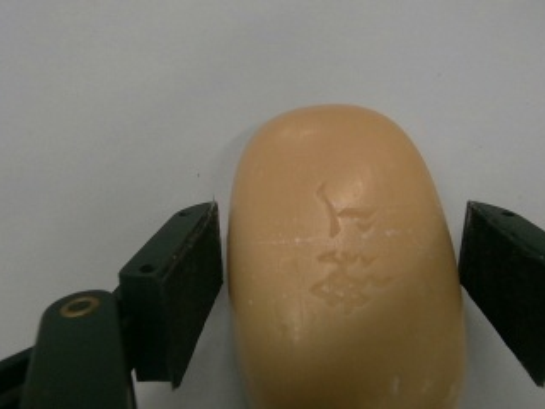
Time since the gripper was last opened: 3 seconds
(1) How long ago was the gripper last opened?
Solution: The gripper was last opened 3 seconds ago.
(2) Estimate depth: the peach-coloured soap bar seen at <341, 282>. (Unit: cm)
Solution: 7 cm.
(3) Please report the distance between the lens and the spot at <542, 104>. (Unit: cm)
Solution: 12 cm.
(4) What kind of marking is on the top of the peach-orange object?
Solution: It has faint, worn characters pressed into its surface.
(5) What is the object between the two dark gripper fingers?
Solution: It looks like a rounded, peach-orange bar of soap.
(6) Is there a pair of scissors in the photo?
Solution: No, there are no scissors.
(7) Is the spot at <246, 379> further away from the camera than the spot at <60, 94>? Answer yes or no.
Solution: No.
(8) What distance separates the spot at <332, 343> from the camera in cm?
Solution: 7 cm.
